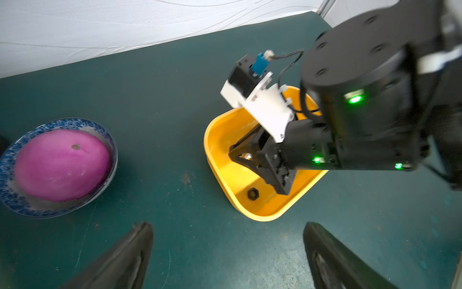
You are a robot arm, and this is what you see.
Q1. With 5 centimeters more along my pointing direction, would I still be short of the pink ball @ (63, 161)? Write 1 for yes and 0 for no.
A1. 1

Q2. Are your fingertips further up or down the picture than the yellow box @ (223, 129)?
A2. down

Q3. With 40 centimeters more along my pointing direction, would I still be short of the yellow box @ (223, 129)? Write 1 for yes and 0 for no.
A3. 0

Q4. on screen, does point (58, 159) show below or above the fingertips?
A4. above

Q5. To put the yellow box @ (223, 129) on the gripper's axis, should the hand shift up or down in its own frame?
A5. down

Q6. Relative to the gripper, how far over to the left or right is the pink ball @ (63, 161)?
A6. 17.9 centimeters to the left

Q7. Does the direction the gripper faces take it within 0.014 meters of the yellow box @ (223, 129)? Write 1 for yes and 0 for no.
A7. 0

